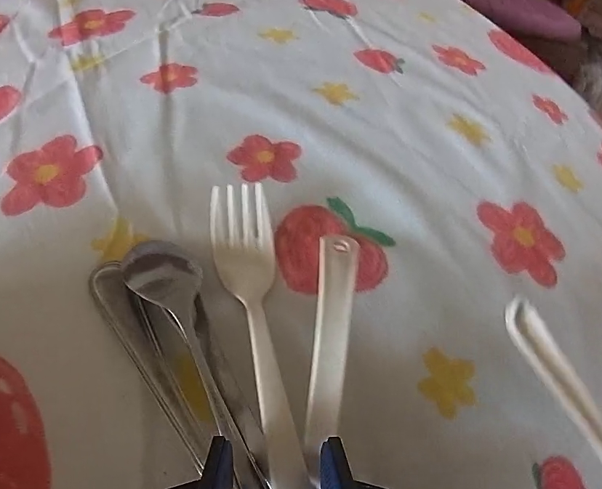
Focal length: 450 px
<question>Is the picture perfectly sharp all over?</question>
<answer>No, it looks somewhat soft and grainy, with blur on the utensil at the right.</answer>
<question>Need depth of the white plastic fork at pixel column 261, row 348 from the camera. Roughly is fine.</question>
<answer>around 156 mm</answer>
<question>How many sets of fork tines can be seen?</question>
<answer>One set of fork tines can be seen.</answer>
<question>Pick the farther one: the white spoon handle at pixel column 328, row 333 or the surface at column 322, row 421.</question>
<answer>the white spoon handle at pixel column 328, row 333</answer>
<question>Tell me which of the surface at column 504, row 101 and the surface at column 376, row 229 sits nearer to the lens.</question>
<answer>the surface at column 376, row 229</answer>
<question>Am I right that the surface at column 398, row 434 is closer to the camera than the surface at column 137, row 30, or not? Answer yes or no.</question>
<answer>yes</answer>
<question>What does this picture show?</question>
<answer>Metal and whitish utensils, including a fork, lie on a white cloth printed with red flowers, strawberries and yellow shapes, with two dark gripper tips at the bottom edge.</answer>
